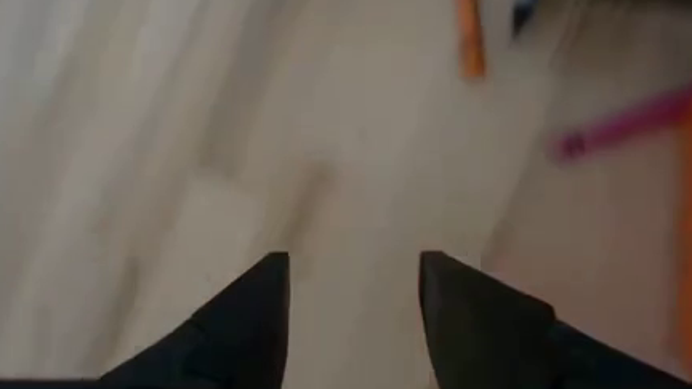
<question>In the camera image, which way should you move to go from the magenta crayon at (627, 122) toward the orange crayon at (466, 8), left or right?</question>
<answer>left</answer>
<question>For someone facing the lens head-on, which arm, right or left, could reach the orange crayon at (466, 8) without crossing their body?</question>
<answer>left</answer>
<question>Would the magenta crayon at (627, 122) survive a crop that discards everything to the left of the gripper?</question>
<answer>yes</answer>
